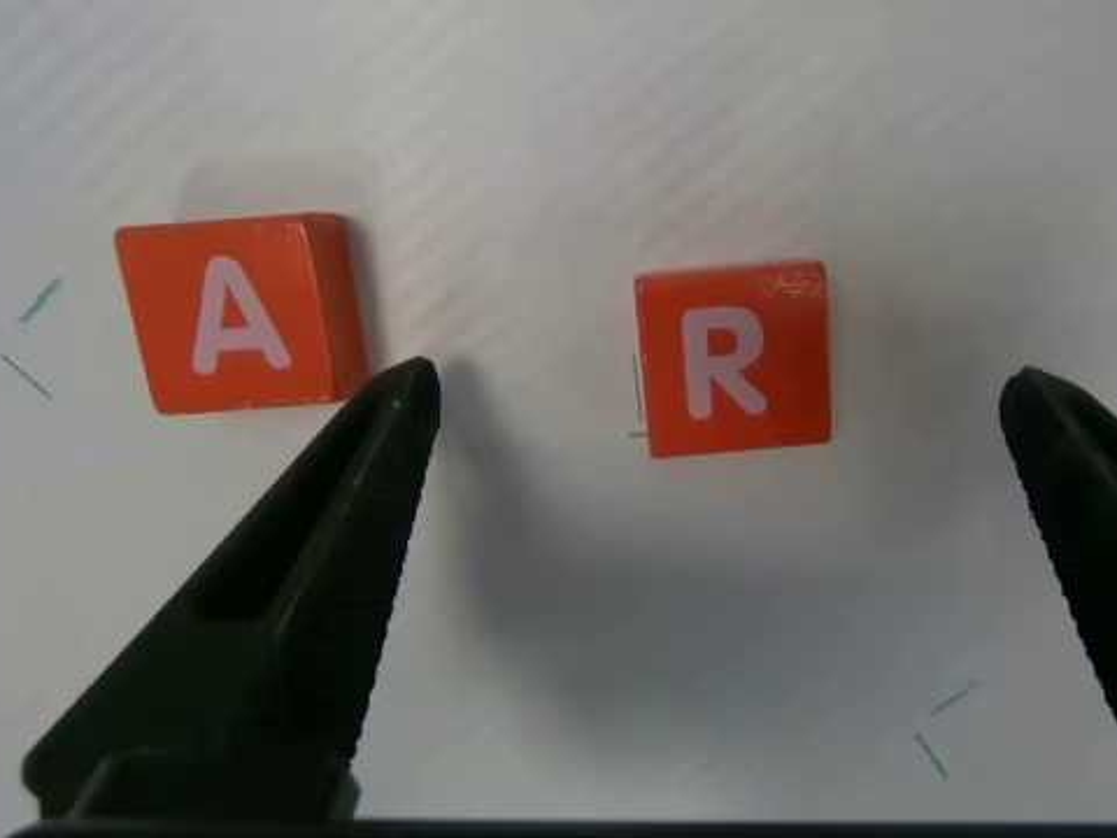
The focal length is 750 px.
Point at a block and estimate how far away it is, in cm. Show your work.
Position in the image: (238, 282)
Endpoints: (235, 220), (251, 406)
Size in pixels = √((251 - 235)² + (406 - 220)²) = 187 px
True size ≈ 2.8 cm
Depth = focal length × true size / size in pixels = 750 × 2.8 / 187 = 11.2 cm
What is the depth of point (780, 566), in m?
0.143
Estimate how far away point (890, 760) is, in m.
0.154
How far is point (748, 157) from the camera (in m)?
0.126
